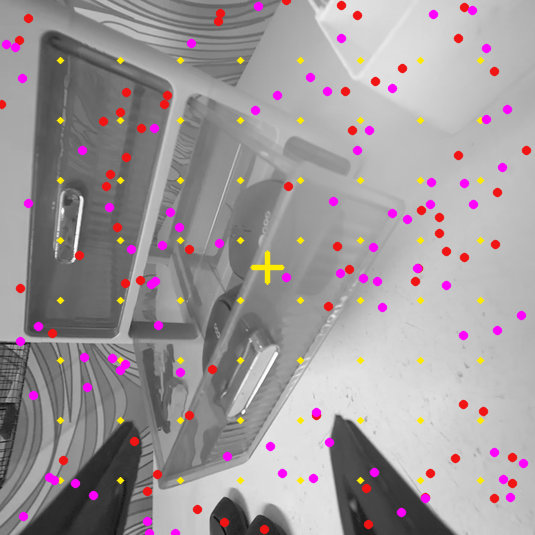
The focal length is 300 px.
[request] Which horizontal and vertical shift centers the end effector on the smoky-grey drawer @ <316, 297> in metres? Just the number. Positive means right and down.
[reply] [+0.035, -0.013]
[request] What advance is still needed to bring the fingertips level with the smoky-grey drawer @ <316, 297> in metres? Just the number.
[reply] 0.057
